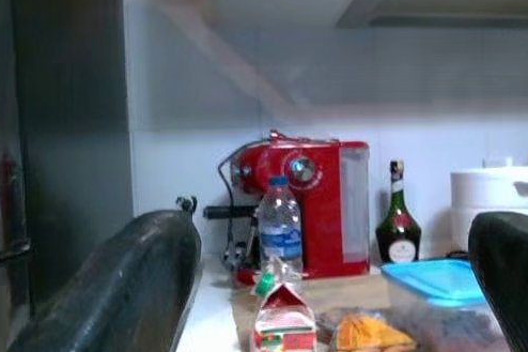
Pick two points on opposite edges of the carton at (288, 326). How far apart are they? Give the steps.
Physical size ≈ 6.6 cm
Opposite edges: (254, 329), (314, 324)
Size in the image = √((314 - 254)² + (329 - 324)²) = 60 px
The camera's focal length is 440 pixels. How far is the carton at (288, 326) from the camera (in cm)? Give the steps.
Depth = focal length × physical size / size in the image = 440 × 6.6 / 60 = 48.4 cm
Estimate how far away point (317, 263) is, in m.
0.793
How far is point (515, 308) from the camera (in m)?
0.082
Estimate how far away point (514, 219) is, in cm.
8.9
